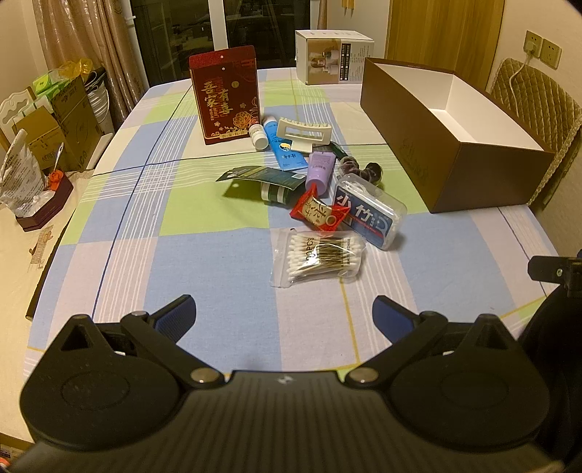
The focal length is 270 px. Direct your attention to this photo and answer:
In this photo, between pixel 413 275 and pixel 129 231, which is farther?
pixel 129 231

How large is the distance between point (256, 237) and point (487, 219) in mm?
347

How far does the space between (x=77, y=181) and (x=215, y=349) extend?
1.082m

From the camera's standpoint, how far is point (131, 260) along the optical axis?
1.013ft

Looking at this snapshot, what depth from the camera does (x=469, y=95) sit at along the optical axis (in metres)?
0.451

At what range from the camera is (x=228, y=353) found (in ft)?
0.780

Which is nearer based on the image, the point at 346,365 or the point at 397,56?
the point at 346,365

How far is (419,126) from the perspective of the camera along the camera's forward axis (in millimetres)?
333

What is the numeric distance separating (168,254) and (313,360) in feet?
0.691

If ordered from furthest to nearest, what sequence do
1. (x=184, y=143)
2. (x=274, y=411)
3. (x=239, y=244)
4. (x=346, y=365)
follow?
(x=184, y=143)
(x=239, y=244)
(x=346, y=365)
(x=274, y=411)

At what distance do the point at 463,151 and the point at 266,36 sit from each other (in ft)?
6.229

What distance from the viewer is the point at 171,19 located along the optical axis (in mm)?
1382

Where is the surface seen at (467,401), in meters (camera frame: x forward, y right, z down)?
(0.042, 0.041, 0.038)

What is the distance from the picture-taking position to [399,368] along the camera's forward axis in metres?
0.061

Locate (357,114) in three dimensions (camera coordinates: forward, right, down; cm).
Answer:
(52.9, 15.5, -25.1)

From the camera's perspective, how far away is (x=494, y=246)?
30.1 centimetres

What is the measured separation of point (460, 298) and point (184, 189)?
1.328 ft

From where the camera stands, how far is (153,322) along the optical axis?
3.73 inches

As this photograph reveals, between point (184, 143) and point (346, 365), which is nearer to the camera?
point (346, 365)

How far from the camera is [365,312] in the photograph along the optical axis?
260 mm

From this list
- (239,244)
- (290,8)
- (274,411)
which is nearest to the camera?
(274,411)

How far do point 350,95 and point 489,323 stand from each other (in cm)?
64.1

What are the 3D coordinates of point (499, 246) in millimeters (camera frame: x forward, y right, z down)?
(299, 309, 21)
